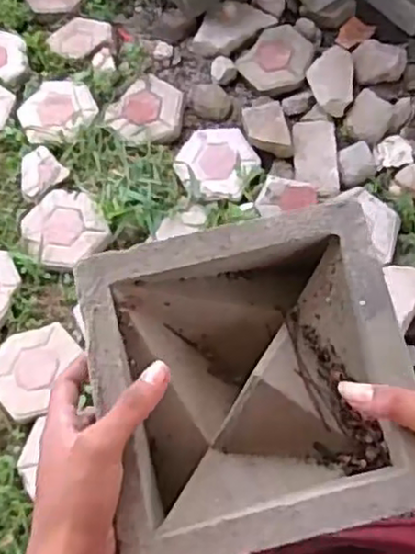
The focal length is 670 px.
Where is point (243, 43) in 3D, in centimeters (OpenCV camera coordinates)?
(10.1, -64.9, 181.9)

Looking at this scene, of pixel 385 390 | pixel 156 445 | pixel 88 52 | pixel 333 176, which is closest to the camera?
pixel 385 390

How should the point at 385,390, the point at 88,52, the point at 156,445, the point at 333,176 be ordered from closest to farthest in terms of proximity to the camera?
the point at 385,390, the point at 156,445, the point at 333,176, the point at 88,52

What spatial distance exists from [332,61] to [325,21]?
181 mm

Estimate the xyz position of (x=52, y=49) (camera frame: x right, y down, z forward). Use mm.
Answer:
(-441, -651, 1902)

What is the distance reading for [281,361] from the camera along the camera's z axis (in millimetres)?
451

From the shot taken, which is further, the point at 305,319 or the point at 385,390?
the point at 305,319

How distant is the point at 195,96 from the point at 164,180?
27.0cm

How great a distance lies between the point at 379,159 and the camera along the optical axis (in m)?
1.68

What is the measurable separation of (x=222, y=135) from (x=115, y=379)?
4.484 ft

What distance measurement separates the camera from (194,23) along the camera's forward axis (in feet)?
6.11

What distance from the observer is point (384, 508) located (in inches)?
15.86

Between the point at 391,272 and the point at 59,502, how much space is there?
1210 millimetres

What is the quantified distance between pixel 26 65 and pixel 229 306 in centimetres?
163.7

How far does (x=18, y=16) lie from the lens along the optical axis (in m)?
1.97

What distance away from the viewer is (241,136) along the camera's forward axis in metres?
1.70

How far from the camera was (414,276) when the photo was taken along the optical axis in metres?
1.48

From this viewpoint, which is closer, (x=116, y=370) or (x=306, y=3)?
(x=116, y=370)

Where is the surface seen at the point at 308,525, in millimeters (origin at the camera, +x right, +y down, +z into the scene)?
(60, 146, 406)

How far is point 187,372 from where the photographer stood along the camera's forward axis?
0.47 meters

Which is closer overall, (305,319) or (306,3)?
(305,319)

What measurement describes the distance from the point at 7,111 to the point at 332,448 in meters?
1.62

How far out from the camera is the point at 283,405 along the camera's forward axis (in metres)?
0.45
